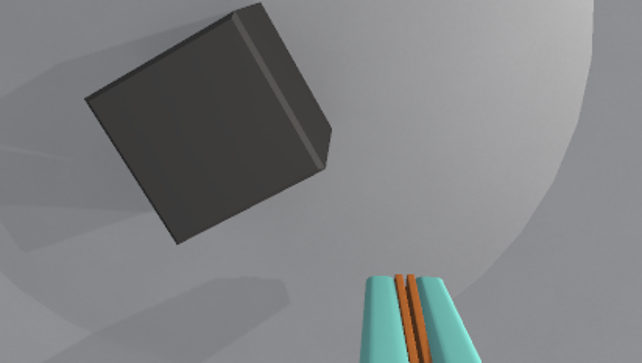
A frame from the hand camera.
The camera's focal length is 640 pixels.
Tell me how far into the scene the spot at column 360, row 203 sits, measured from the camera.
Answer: Approximately 14.1 cm.
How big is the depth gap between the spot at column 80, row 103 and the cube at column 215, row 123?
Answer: 3.2 cm farther.
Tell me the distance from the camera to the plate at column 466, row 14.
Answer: Approximately 12.7 cm.
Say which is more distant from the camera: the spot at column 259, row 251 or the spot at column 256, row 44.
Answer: The spot at column 259, row 251, by depth.
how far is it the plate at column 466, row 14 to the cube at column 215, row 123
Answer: Just about 5.7 cm.
